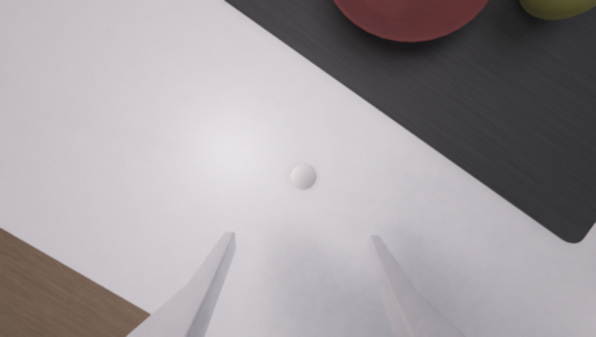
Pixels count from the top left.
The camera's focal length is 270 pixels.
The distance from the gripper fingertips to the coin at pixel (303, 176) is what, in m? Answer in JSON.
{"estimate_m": 0.084}
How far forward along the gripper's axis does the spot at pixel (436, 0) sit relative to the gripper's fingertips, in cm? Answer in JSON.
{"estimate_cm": 14.2}
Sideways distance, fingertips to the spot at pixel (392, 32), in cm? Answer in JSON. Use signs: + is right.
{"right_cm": 7.3}
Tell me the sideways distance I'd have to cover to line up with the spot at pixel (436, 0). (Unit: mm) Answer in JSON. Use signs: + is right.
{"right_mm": 117}
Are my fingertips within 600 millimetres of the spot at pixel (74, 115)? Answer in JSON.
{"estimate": true}
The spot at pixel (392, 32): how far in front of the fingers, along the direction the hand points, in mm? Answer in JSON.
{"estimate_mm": 113}
